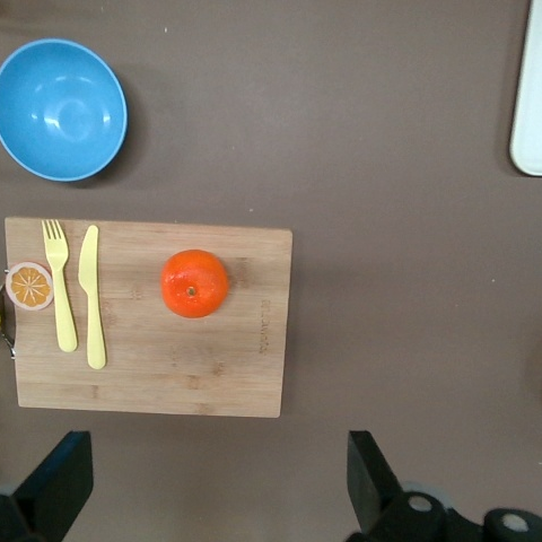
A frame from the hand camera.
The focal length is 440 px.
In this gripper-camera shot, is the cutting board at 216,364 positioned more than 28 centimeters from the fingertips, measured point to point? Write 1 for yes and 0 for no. 1
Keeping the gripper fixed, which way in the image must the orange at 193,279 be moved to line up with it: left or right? right
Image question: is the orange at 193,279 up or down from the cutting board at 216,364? up
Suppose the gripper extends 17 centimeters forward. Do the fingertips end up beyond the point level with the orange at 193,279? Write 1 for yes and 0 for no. 0
